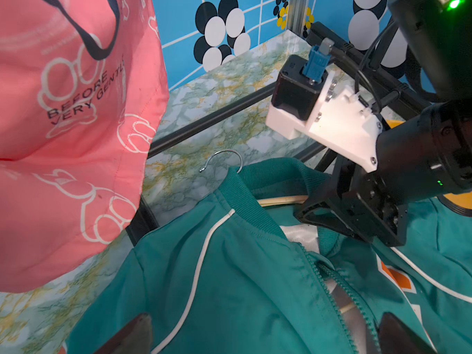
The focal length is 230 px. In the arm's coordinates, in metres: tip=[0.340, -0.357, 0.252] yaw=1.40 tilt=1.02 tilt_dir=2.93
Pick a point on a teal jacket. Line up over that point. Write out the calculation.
Teal jacket: pixel (261, 352)
Going straight down, the gripper lands at: (251, 333)
Error right in the picture ≈ 0.008 m
Error up in the picture ≈ -0.011 m
Picture right, in the arm's axes = (cos(yaw), sin(yaw)) = (cos(1.40), sin(1.40)) = (0.170, 0.985)
Picture up, in the arm's axes = (-sin(yaw), cos(yaw)) = (-0.985, 0.170)
Move = error right * picture right + error up * picture up = 0.008 * (0.170, 0.985) + (-0.011) * (-0.985, 0.170) = (0.012, 0.006) m
Target = tip + move = (0.340, -0.357) + (0.012, 0.006) = (0.352, -0.351) m
Length of the move = sqrt(0.012^2 + 0.006^2) = 0.013 m
Lined up to begin with (within 0.02 m)? 0.013 < 0.02, so yes
